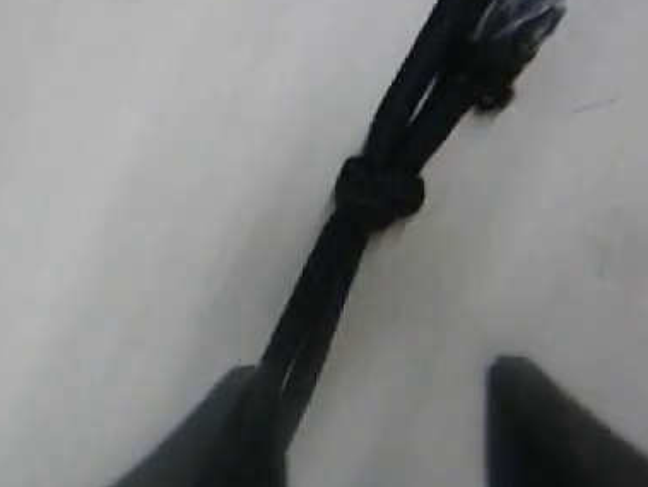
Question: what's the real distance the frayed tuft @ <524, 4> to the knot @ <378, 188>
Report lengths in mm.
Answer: Close to 53 millimetres.

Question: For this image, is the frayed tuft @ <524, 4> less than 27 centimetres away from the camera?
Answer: Yes

